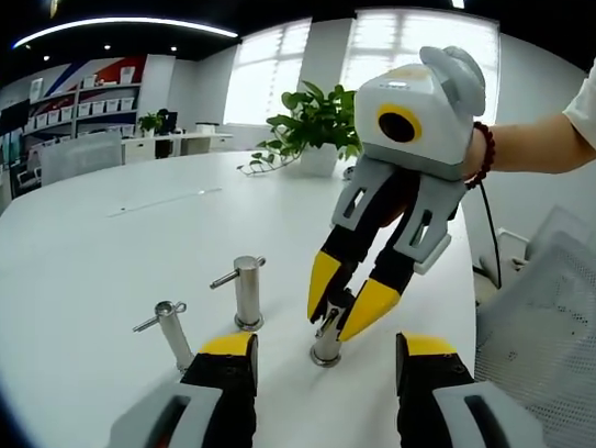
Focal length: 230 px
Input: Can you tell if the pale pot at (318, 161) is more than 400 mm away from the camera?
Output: yes
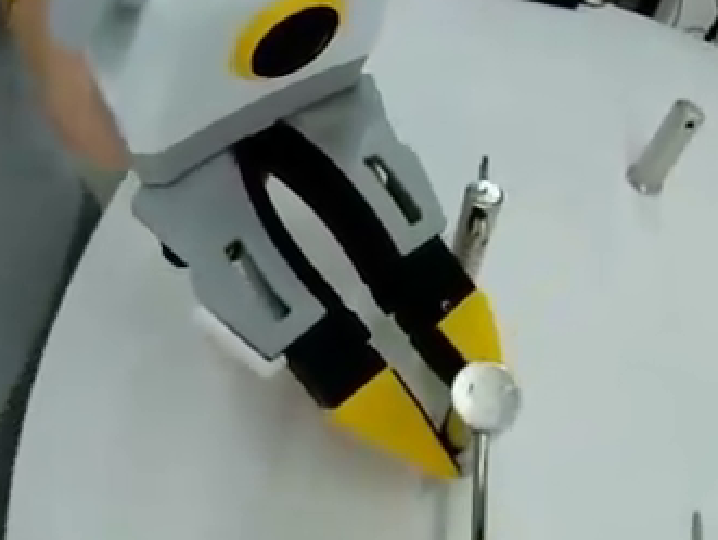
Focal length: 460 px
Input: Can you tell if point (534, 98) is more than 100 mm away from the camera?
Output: yes
